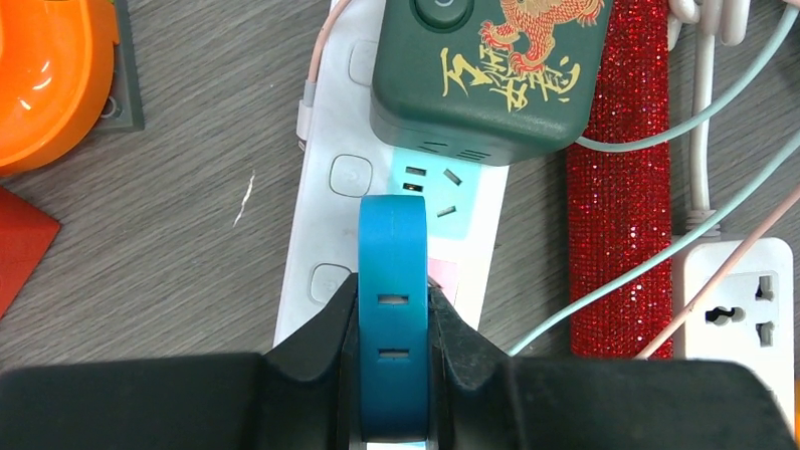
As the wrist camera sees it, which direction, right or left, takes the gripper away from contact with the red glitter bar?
Left
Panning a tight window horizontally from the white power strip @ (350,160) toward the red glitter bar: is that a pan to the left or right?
Right
